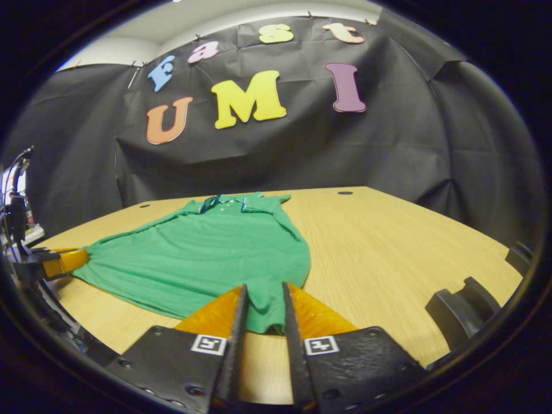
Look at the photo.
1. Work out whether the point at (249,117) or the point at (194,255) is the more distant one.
the point at (249,117)
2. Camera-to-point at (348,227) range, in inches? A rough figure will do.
about 13 in
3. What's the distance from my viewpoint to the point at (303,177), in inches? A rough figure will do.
about 31 in
